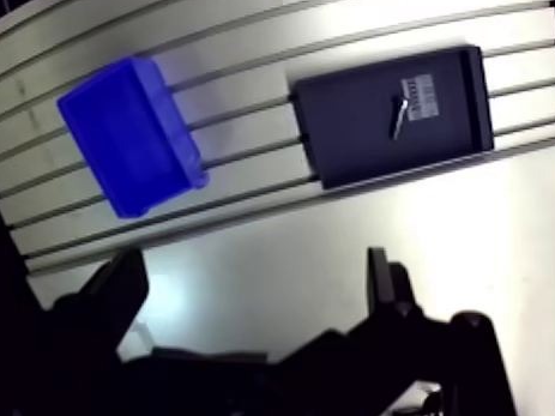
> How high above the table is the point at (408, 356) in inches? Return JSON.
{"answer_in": 16.8}
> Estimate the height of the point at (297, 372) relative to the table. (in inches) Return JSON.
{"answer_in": 17.5}
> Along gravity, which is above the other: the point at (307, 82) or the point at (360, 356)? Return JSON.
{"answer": "point at (360, 356)"}
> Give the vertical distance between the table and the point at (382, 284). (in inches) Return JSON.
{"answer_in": 15.8}
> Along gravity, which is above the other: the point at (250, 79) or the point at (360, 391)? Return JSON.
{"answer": "point at (360, 391)"}
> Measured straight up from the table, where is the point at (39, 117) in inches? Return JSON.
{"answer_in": 0.0}
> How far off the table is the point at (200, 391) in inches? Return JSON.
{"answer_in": 17.6}
